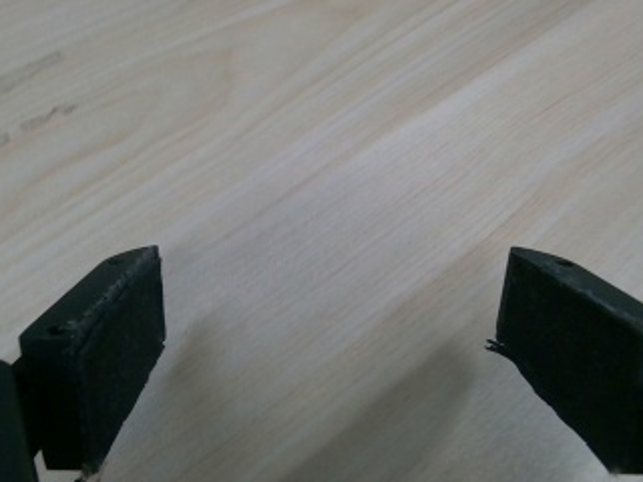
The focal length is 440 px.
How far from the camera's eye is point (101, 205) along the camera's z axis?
0.420 ft

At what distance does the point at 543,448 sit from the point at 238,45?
0.516ft

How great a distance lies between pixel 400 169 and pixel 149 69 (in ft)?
0.315

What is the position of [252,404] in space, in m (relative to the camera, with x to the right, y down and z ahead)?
(-0.017, 0.041, 0.108)

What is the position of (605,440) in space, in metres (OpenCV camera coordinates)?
(0.046, 0.033, 0.074)

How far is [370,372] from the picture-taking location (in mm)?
113

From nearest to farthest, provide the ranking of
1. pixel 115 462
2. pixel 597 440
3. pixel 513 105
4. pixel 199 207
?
pixel 597 440 < pixel 115 462 < pixel 199 207 < pixel 513 105

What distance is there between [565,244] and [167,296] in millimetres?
115

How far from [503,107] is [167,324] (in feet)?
0.421

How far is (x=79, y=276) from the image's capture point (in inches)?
4.69

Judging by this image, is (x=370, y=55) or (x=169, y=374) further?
(x=370, y=55)

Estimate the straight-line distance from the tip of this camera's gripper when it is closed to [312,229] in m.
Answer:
0.019

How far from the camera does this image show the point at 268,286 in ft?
0.394

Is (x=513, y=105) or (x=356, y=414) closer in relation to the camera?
(x=356, y=414)

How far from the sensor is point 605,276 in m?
0.127

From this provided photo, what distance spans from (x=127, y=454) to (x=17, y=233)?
0.239 feet

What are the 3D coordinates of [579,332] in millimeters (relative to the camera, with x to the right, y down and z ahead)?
(44, 16, 78)

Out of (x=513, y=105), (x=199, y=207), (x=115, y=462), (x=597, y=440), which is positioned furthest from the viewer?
(x=513, y=105)

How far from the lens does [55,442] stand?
0.211ft

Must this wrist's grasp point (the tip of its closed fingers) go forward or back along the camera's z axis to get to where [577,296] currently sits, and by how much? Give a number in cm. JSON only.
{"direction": "back", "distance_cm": 3.6}

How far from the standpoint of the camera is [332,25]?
16.6 centimetres

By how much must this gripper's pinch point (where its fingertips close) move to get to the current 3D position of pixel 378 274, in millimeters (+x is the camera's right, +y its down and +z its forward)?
(14, 2, 10)

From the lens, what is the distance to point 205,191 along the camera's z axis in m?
0.132

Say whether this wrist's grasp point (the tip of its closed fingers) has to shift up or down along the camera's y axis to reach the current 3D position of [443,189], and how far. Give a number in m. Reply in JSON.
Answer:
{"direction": "up", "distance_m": 0.023}

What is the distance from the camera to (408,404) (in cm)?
11.0

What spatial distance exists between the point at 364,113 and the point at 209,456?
0.113 m

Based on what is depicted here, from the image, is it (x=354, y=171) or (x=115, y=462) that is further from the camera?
(x=354, y=171)
